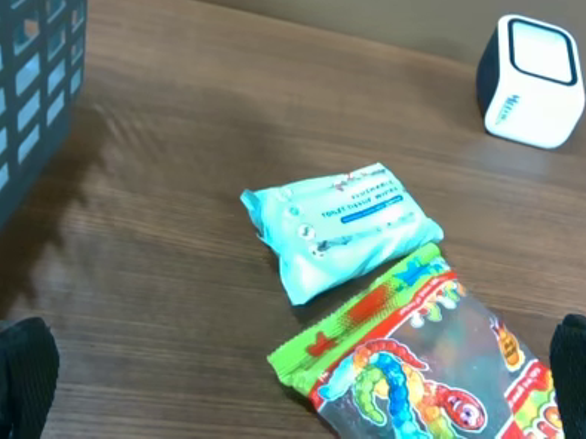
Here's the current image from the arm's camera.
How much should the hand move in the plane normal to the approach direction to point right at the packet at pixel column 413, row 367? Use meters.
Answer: Right 0.052 m, down 0.115 m.
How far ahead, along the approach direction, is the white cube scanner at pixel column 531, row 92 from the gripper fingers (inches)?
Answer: 15.0 in.
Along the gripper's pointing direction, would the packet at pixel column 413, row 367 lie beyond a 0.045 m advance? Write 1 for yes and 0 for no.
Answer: 1
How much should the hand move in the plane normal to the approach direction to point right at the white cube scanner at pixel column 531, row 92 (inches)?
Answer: Right 8.5 in, down 2.4 in.
